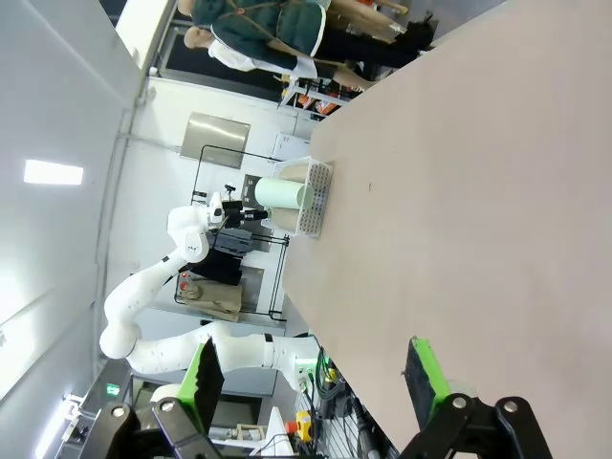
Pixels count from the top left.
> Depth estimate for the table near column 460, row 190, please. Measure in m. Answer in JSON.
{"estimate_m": 0.40}
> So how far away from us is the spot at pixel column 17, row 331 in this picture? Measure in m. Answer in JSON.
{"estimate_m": 1.84}
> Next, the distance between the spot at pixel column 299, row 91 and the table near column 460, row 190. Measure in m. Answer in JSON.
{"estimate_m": 2.83}
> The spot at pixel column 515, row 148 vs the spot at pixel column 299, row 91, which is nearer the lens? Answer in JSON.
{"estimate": "spot at pixel column 515, row 148"}
